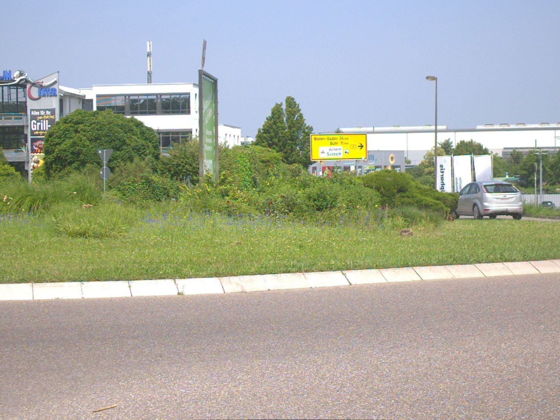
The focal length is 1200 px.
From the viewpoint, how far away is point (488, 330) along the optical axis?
10.4 metres

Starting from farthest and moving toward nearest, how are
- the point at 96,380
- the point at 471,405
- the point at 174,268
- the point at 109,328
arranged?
the point at 174,268
the point at 109,328
the point at 96,380
the point at 471,405

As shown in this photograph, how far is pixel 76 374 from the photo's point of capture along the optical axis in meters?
8.50

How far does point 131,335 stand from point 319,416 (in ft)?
11.1

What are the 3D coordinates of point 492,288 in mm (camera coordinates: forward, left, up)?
(13619, -2416, -883)

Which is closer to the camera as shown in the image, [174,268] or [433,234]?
[174,268]

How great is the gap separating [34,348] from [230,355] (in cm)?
162

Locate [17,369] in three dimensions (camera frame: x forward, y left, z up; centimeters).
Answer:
(869, 190, -114)

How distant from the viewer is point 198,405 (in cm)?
744

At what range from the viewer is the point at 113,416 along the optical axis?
7.19 m

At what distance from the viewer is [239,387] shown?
26.2 ft

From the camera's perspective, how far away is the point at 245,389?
8059 millimetres

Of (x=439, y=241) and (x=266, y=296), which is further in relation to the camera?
(x=439, y=241)

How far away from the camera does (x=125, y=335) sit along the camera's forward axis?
1007 centimetres

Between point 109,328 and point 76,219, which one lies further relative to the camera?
point 76,219

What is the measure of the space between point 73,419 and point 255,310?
4.64 metres

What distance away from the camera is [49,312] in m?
11.6

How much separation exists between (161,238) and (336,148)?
107ft

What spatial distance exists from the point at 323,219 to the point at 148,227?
4.05 m

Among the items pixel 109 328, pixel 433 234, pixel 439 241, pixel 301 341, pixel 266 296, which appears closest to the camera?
pixel 301 341

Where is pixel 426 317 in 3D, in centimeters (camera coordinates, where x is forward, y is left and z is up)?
(1115, -137, -100)

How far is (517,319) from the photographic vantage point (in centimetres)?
1109

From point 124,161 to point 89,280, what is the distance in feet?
158
